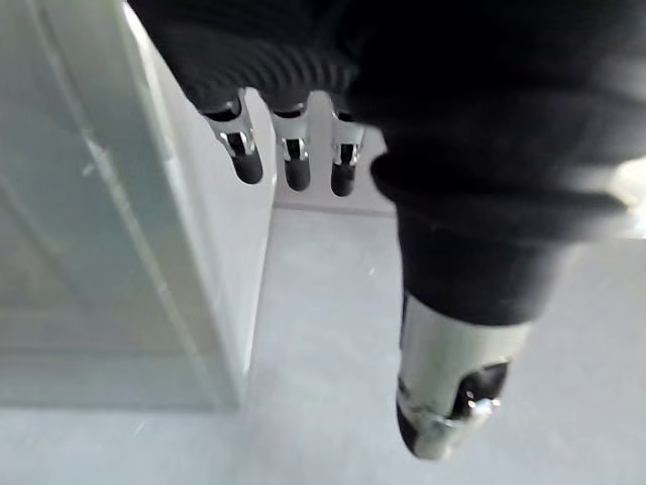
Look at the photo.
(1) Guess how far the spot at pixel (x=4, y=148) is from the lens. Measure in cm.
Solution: 15.5 cm, roughly.
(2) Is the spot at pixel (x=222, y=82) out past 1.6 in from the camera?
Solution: Yes
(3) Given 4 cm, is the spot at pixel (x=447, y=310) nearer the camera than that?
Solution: No
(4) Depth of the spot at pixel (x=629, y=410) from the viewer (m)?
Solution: About 0.469 m from the camera.
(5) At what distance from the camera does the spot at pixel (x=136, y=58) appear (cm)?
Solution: Approximately 14.5 cm.
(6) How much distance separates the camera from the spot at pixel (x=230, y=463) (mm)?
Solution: I'd estimate 379 mm.
